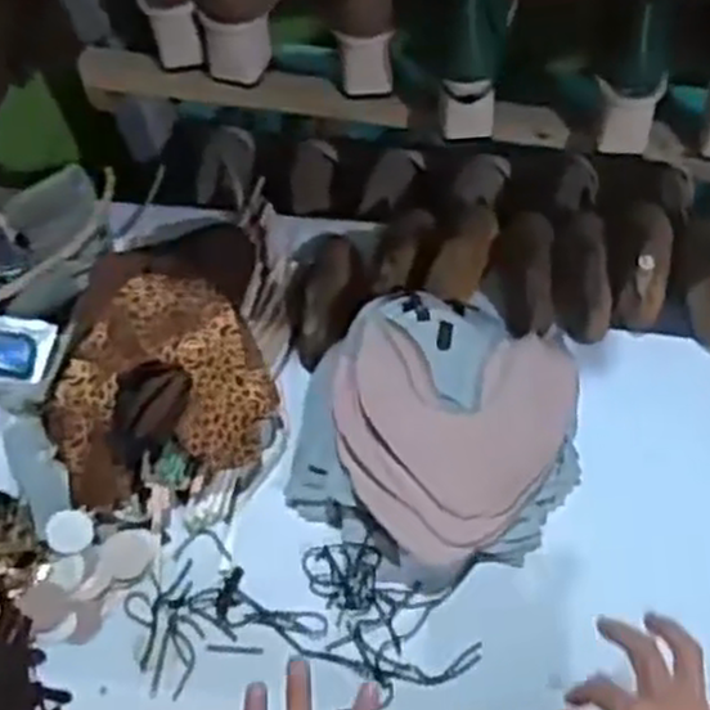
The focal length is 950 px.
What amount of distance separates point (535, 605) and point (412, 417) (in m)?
0.181

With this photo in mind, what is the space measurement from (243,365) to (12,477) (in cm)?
20.4

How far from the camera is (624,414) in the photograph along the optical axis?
803 millimetres

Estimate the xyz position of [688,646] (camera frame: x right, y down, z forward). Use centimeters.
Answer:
(21.9, 19.1, 59.0)

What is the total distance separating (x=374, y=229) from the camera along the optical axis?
94.3 centimetres

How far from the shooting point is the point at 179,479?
0.792 metres

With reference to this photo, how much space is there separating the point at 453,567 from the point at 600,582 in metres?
0.120

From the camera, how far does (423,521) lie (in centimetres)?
73.8

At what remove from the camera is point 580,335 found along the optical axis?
0.846m

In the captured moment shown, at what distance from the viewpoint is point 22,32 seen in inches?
47.61

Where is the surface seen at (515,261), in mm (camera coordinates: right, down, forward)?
(149, -84, 873)

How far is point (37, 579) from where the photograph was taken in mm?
769

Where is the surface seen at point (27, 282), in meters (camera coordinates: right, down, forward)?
(-0.282, -0.060, 0.867)

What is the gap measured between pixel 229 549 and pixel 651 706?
37.3 centimetres

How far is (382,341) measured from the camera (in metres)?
0.798

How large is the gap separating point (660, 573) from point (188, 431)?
39.6cm

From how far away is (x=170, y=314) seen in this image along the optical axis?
81.3cm

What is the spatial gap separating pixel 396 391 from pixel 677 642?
30.1cm

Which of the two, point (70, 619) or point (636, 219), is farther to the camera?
point (636, 219)
